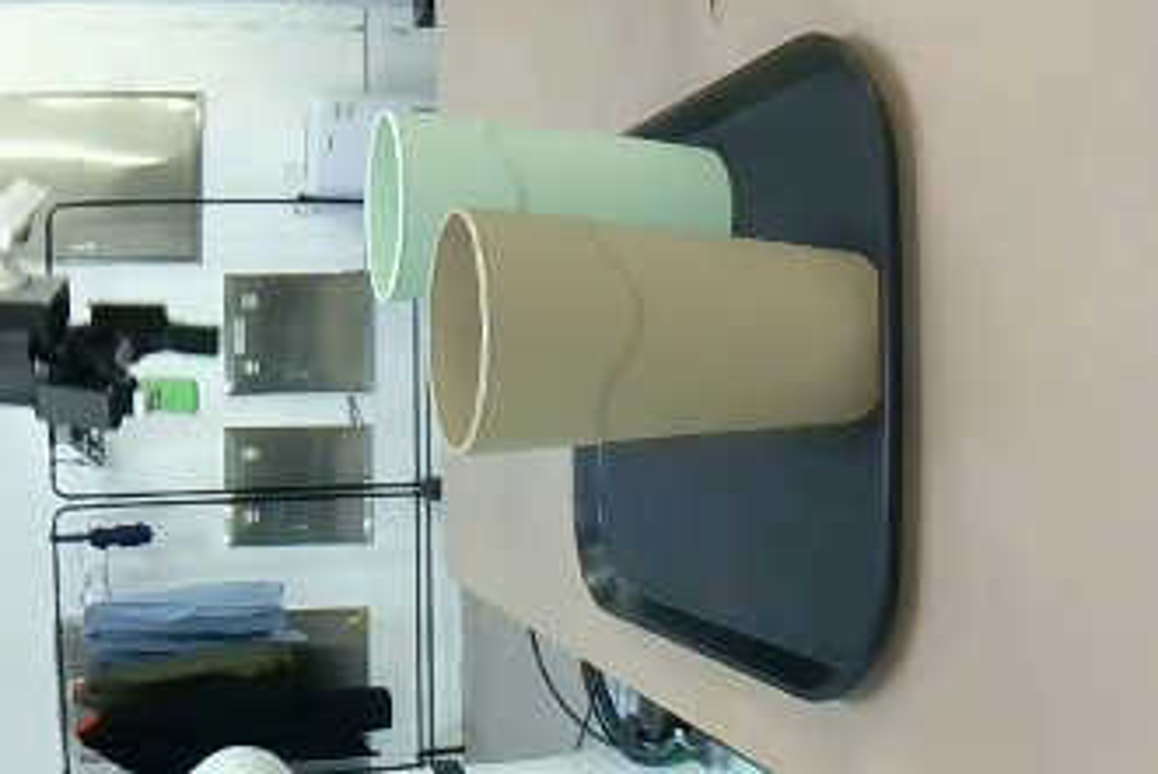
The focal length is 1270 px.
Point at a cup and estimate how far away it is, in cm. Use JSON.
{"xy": [432, 162], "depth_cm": 51.4}
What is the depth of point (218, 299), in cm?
451.8
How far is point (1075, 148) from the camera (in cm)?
33.3
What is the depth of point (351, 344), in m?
4.583
